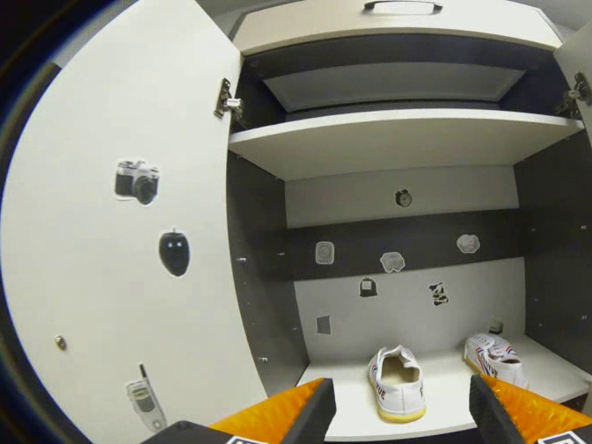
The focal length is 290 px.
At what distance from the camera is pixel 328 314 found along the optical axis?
0.541 metres

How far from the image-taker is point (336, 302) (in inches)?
21.19

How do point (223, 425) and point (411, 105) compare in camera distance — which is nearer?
point (223, 425)

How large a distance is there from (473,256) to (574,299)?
23.6 cm

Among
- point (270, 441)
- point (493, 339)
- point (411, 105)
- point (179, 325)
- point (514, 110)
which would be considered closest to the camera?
point (270, 441)

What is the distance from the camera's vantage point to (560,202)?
0.288 m

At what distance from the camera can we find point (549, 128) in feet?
0.816

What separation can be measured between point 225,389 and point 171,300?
0.399 ft

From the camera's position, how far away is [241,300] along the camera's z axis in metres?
0.355

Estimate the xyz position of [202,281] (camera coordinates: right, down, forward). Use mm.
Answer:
(-96, 62, 265)

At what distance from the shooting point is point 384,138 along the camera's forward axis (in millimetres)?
374

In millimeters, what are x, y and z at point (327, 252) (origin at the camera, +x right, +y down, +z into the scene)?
(62, 69, 550)

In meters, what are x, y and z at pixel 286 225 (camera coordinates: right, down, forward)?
(-0.020, 0.008, 0.577)

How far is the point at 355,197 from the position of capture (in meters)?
0.543

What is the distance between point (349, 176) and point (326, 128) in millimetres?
225

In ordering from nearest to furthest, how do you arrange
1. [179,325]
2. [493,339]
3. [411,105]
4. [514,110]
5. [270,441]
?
1. [270,441]
2. [179,325]
3. [493,339]
4. [514,110]
5. [411,105]

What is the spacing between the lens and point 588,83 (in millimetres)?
165

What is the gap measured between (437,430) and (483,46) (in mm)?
635

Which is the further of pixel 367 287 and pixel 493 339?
pixel 367 287

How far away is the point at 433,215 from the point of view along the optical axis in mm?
498

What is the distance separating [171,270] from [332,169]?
378mm

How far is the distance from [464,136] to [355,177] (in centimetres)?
24.3
